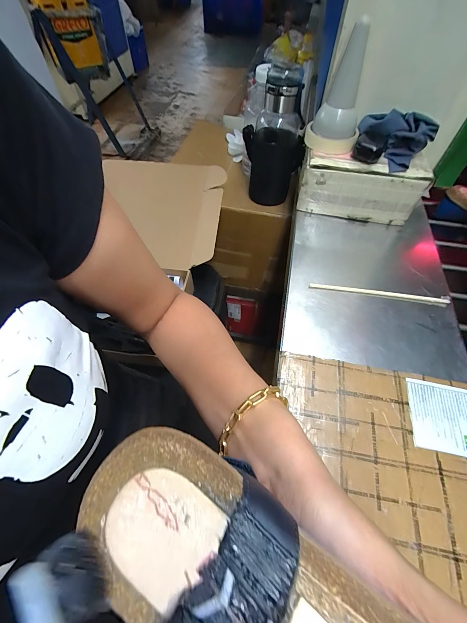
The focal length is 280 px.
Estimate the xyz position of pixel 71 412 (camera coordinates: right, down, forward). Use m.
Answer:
(-0.098, 0.061, 0.169)

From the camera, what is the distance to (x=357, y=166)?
1.453 ft

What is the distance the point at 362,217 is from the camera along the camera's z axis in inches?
19.56

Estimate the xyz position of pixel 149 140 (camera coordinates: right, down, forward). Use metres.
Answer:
(-0.697, -1.418, 2.308)

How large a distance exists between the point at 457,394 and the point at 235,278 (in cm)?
62.3

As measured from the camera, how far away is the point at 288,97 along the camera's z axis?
1.709 ft

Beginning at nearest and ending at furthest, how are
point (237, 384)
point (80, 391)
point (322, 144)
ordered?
1. point (80, 391)
2. point (237, 384)
3. point (322, 144)

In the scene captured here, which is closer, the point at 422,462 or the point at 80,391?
the point at 80,391

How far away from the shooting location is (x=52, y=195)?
144 millimetres

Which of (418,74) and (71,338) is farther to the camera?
(418,74)

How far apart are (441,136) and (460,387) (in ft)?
1.471

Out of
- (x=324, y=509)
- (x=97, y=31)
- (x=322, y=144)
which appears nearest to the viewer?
(x=324, y=509)

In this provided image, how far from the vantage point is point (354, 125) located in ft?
1.516

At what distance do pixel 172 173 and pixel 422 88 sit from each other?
0.559 metres

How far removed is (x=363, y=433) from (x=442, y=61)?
0.657 m

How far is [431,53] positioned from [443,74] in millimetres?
78

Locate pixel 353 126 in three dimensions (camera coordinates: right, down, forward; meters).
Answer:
(0.201, -0.309, 0.466)

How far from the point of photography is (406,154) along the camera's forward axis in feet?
1.461

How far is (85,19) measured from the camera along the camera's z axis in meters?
1.607

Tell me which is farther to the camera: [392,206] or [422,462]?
[392,206]

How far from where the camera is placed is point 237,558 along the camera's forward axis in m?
0.094

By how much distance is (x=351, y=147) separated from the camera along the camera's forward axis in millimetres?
449

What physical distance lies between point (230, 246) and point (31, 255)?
2.077 ft
